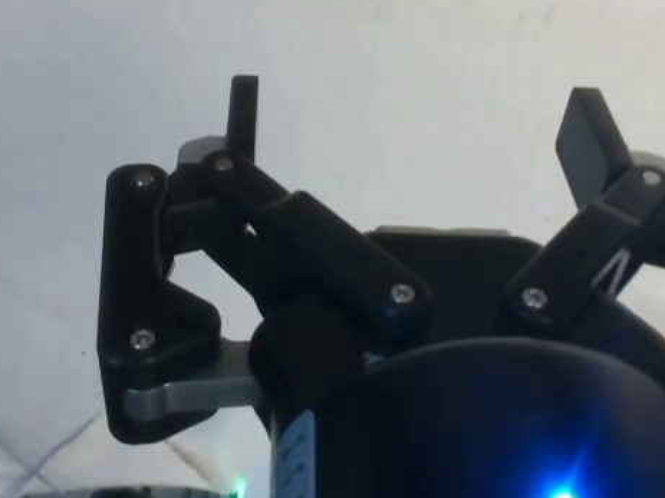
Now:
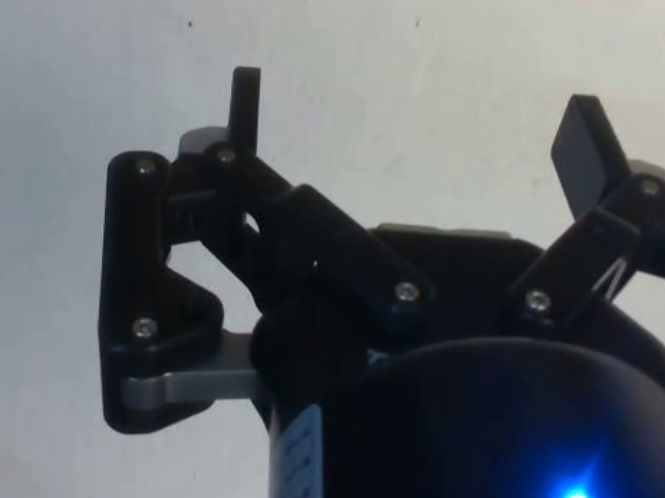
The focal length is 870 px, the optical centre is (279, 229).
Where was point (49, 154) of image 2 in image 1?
[62, 18]
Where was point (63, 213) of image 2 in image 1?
[81, 75]
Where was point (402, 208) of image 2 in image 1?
[393, 54]
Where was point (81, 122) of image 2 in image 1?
out of view
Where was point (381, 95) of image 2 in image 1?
out of view
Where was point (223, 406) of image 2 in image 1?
hidden
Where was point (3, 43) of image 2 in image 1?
out of view
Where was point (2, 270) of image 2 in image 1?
[33, 133]
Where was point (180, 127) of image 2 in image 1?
out of view
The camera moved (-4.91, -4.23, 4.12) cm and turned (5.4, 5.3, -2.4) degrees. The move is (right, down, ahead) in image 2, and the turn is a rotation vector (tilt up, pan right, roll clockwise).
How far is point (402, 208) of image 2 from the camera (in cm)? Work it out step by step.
In image 1: (393, 54)
Lens distortion: small
Without the rotation = (393, 54) rotated by (-5.4, -5.3, 2.4) degrees = (316, 142)
Disparity in x = 316 - 402 = -86 px
Pixels from centre = 316 - 279 = 37 px
Depth = (focal length × move right - pixels from centre × move ahead) / disparity = (870 × (-4.91) - 37 × 4.12) / (-86) = (-4271.7 - 152.44) / (-86) = -4424.14 / (-86) = 51.4 cm
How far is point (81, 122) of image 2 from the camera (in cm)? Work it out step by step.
In image 1: out of view, so can't triangulate
Depth ≈ 47.8 cm
